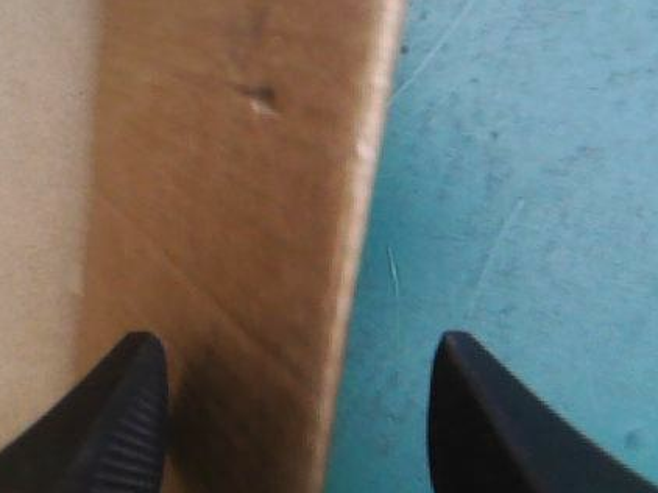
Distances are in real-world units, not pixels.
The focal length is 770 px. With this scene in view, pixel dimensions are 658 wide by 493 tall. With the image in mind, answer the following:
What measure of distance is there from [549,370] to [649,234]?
1.66 inches

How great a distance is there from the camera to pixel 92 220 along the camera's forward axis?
191 mm

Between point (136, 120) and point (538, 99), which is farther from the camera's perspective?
point (538, 99)

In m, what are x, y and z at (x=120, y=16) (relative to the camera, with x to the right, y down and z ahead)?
(-0.047, -0.052, 0.170)

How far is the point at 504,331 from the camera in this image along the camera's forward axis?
0.203 m

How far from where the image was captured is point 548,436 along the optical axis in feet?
0.300

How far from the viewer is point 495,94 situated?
0.190m

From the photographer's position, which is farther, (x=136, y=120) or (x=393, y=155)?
(x=393, y=155)

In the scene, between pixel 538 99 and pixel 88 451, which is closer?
pixel 88 451

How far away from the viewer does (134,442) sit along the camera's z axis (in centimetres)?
10.2

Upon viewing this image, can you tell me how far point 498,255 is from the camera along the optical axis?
199mm

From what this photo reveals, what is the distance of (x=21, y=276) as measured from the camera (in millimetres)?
199

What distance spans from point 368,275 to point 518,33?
0.070 metres

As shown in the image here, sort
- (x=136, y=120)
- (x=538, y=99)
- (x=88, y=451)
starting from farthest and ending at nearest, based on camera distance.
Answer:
(x=538, y=99) > (x=136, y=120) > (x=88, y=451)

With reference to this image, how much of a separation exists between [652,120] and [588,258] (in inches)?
1.45

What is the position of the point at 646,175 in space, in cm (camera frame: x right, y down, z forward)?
(7.8, -1.8, 19.4)

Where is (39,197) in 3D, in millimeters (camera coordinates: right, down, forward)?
(-74, -13, 195)

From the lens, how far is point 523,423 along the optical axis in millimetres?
94

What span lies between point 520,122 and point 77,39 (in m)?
0.112

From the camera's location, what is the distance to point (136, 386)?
3.99 inches

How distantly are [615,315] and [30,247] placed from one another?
150mm

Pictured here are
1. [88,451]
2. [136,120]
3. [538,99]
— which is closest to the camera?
[88,451]

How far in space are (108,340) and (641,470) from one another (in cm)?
14.0
